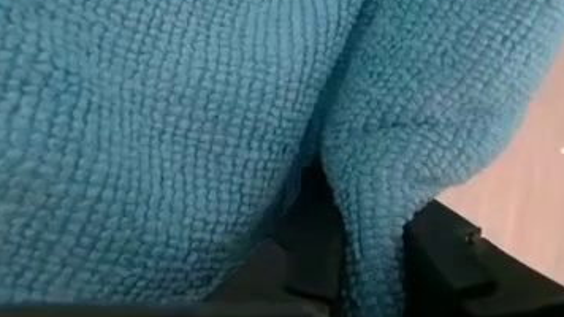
Q1. Guess how far the spot at pixel (7, 37) is from the lens.
A1. I'd estimate 7.1 cm.

Q2. What depth does the camera see the spot at pixel (382, 298) at?
A2. It's roughly 8.0 cm from the lens.

Q3. Depth to the spot at pixel (360, 51), please.
A3. 9.7 cm.

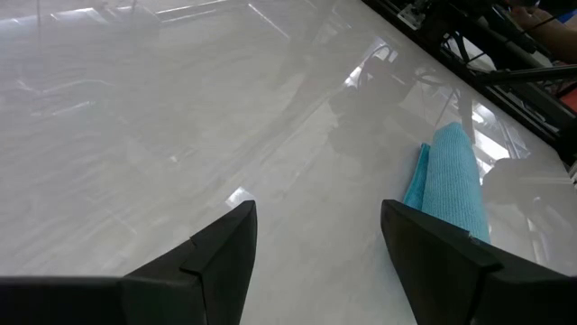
Q4. Guess how far the spot at pixel (352, 283) is from the lens.
A4. I'd estimate 19.9 cm.

Q5. What depth does the camera see the spot at pixel (474, 128) at?
A5. It's roughly 51.6 cm from the lens.

Q6. Depth to the spot at pixel (365, 258), please.
A6. 21.9 cm.

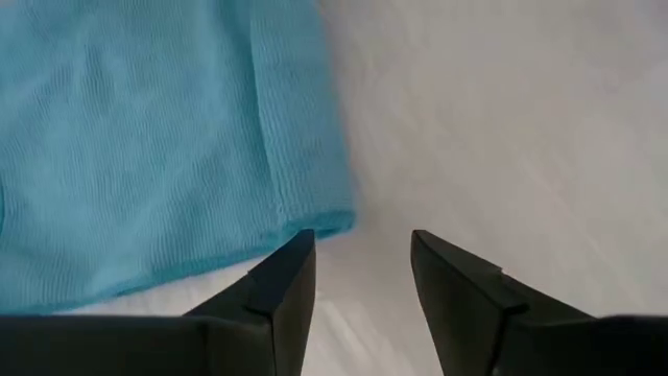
Q7. Guess how far the spot at pixel (74, 100) is from the lens.
A7. I'd estimate 21.1 cm.

Q8. What depth does the camera see the spot at pixel (364, 23) at?
A8. It's roughly 19.4 cm from the lens.

Q9. Depth to the spot at pixel (320, 155), please.
A9. 17.4 cm.

